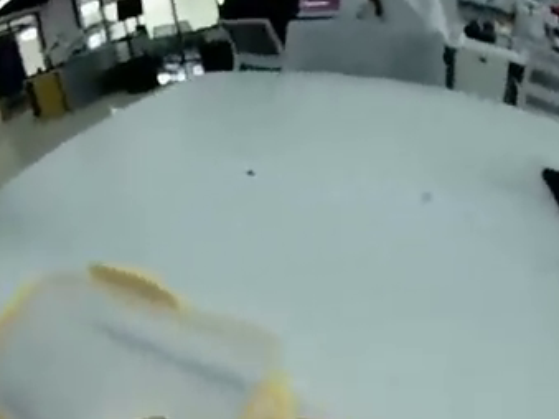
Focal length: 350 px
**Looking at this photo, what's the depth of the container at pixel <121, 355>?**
21.6 cm

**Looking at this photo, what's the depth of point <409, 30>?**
79.4 cm

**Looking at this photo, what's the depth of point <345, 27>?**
86.5 cm

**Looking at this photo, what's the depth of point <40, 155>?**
297.6 cm

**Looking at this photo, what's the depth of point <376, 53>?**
85.2 cm

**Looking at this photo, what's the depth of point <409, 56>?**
81.6 cm

